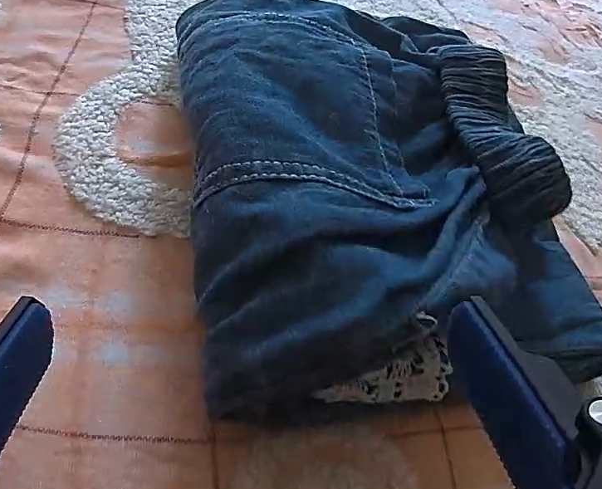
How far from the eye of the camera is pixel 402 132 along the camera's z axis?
0.642ft

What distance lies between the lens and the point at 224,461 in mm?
142

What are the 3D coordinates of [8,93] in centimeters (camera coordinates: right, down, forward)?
(-13.3, -6.6, 19.9)

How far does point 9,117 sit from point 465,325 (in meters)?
0.195

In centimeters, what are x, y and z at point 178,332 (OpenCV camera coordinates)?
(-3.9, 2.9, 16.3)

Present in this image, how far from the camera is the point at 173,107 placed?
22.6 cm

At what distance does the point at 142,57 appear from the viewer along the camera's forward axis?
239mm

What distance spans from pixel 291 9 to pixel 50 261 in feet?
0.508

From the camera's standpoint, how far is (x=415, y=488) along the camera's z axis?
0.154 metres

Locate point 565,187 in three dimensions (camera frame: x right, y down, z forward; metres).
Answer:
(0.103, -0.019, 0.179)

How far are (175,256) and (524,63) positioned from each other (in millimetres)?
332

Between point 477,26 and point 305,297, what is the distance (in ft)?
1.165

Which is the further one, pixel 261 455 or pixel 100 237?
pixel 100 237

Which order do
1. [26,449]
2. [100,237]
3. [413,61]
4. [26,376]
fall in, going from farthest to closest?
[413,61]
[100,237]
[26,449]
[26,376]

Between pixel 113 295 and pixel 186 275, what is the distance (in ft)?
0.089

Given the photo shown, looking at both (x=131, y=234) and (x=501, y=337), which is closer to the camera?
(x=501, y=337)

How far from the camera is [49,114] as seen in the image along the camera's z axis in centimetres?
19.9

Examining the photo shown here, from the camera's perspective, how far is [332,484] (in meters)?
0.148

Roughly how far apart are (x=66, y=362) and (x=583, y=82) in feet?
1.489

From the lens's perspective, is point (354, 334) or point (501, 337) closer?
point (501, 337)

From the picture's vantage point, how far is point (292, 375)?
0.422ft

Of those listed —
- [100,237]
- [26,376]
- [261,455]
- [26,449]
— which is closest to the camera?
[26,376]

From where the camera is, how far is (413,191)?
168 millimetres
